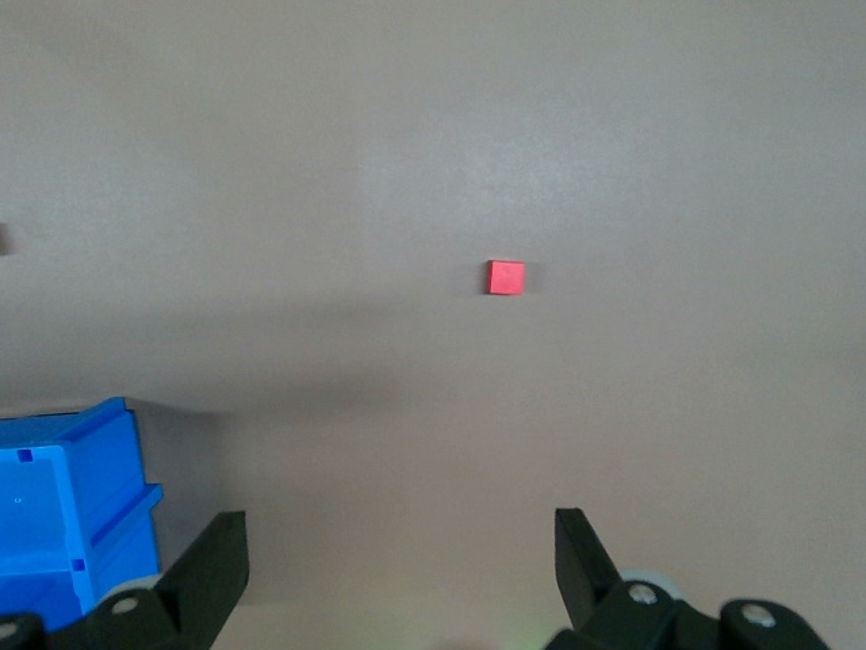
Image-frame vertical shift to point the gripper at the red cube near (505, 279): Up
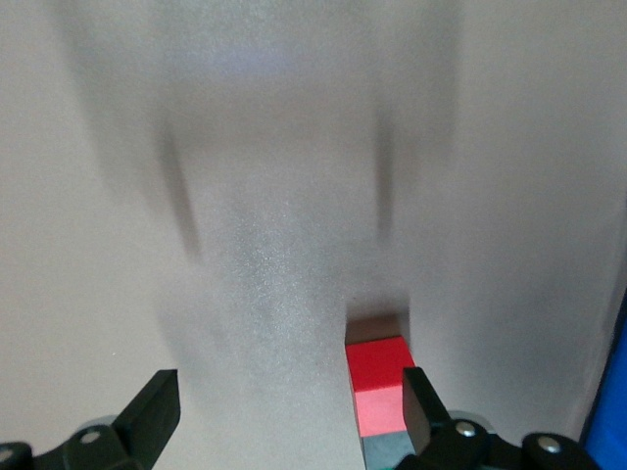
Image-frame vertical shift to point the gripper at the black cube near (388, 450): Down
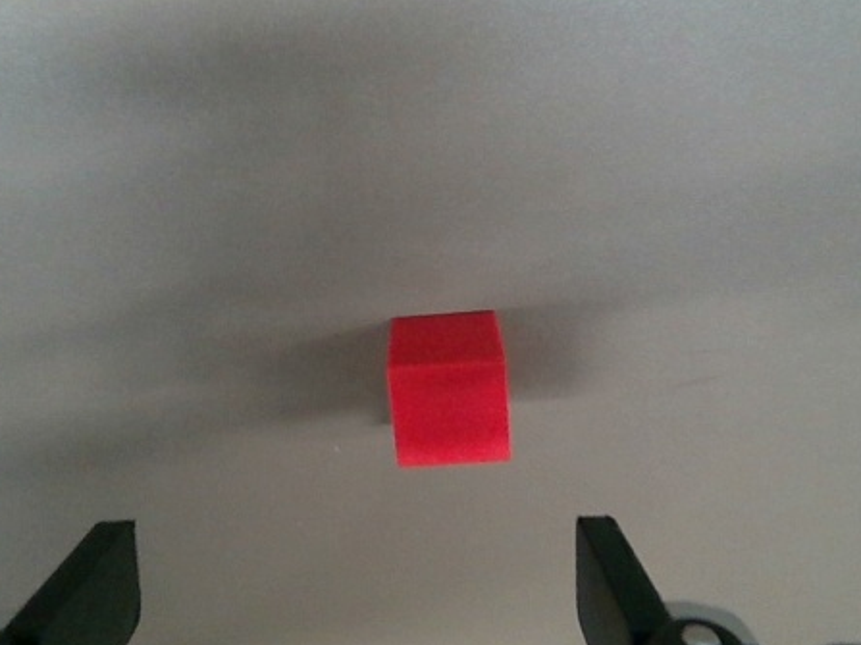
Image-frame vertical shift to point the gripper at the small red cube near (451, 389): Up
